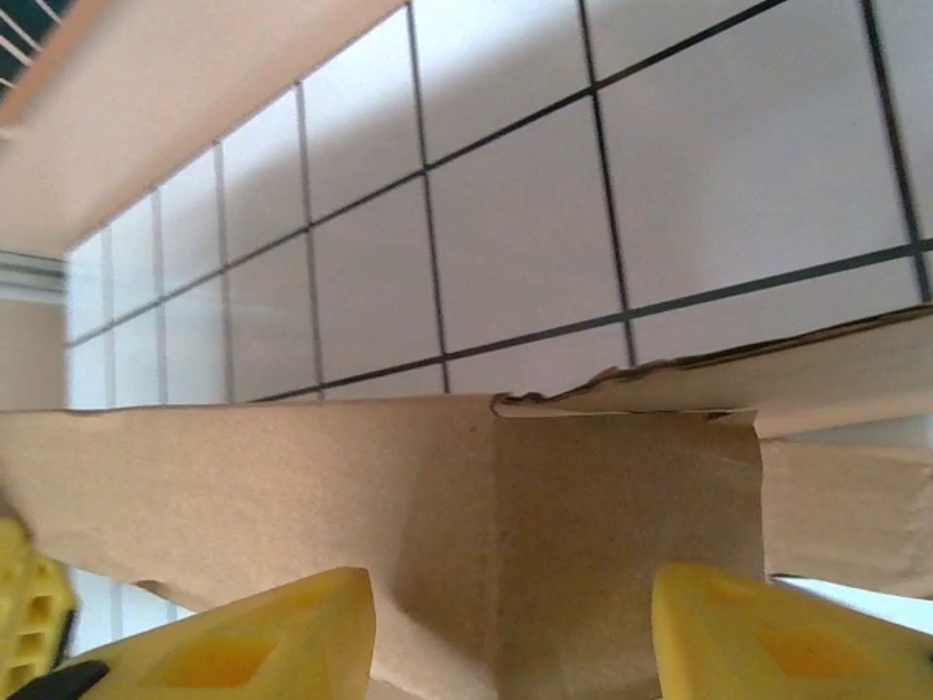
How far are the gripper fingertips from the paper box at pixel 509,534 (centimeters)?
1.0
